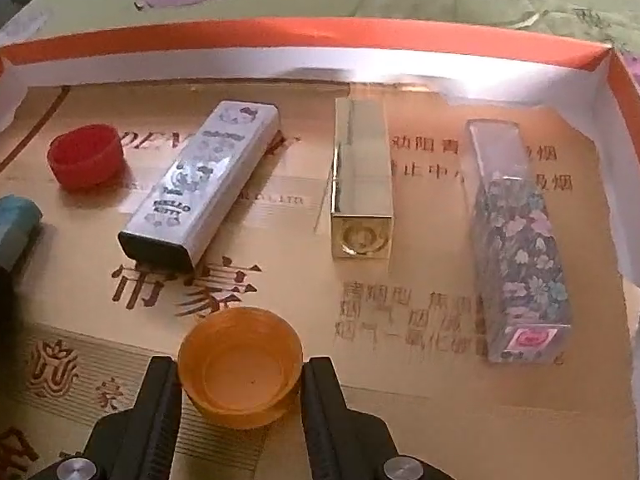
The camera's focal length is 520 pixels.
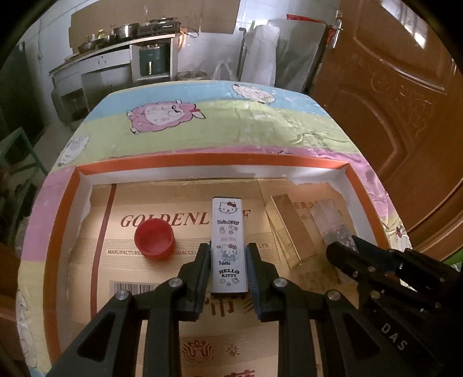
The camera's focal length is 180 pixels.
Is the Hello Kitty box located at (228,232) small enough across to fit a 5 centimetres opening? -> yes
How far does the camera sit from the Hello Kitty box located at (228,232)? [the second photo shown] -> About 12.7 centimetres.
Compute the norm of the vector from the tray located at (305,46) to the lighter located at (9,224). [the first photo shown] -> roughly 13.6 centimetres
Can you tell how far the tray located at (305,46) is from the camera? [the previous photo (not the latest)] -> Somewhere near 20.2 centimetres.
